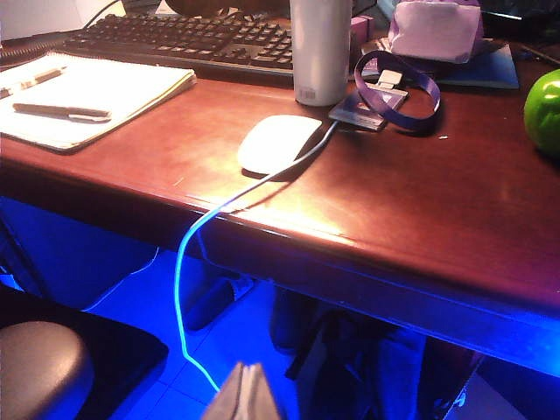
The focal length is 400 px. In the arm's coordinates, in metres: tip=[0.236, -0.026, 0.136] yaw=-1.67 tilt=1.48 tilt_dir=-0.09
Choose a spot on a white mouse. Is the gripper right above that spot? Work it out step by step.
White mouse: at (275, 142)
Going straight down, the gripper lands: below the image
Gap right in the image ≈ -0.012 m
Gap up in the image ≈ 0.296 m
Image right, in the arm's axes = (cos(yaw), sin(yaw)) = (cos(-1.67), sin(-1.67)) = (-0.099, -0.995)
Image up, in the arm's axes = (-sin(yaw), cos(yaw)) = (0.995, -0.099)
Move = gap right × image right + gap up × image up = -0.012 × (-0.099, -0.995) + 0.296 × (0.995, -0.099) = (0.296, -0.017) m
Goal = tip + move = (0.236, -0.026) + (0.296, -0.017) = (0.532, -0.043) m
Length of the move = √(0.296² + (-0.017)²) = 0.296 m
Lined up (within 0.02 m)? 0.296 ≥ 0.02, so no
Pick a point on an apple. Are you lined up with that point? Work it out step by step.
Apple: at (541, 109)
Going straight down, the gripper lands: below the image
Gap right in the image ≈ 0.216 m
Gap up in the image ≈ 0.271 m
Image right, in the arm's axes = (cos(yaw), sin(yaw)) = (cos(-1.67), sin(-1.67)) = (-0.099, -0.995)
Image up, in the arm's axes = (-sin(yaw), cos(yaw)) = (0.995, -0.099)
Move = gap right × image right + gap up × image up = 0.216 × (-0.099, -0.995) + 0.271 × (0.995, -0.099) = (0.248, -0.242) m
Goal = tip + move = (0.236, -0.026) + (0.248, -0.242) = (0.484, -0.268) m
Length of the move = √(0.248² + (-0.242)²) = 0.347 m
Lined up (within 0.02 m)? 0.347 ≥ 0.02, so no
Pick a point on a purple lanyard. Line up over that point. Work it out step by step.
Purple lanyard: at (372, 96)
Going straight down, the gripper lands: below the image
Gap right in the image ≈ 0.095 m
Gap up in the image ≈ 0.388 m
Image right, in the arm's axes = (cos(yaw), sin(yaw)) = (cos(-1.67), sin(-1.67)) = (-0.099, -0.995)
Image up, in the arm's axes = (-sin(yaw), cos(yaw)) = (0.995, -0.099)
Move = gap right × image right + gap up × image up = 0.095 × (-0.099, -0.995) + 0.388 × (0.995, -0.099) = (0.377, -0.133) m
Goal = tip + move = (0.236, -0.026) + (0.377, -0.133) = (0.613, -0.159) m
Length of the move = √(0.377² + (-0.133)²) = 0.400 m
Already lined up (within 0.02 m)? 0.400 ≥ 0.02, so no
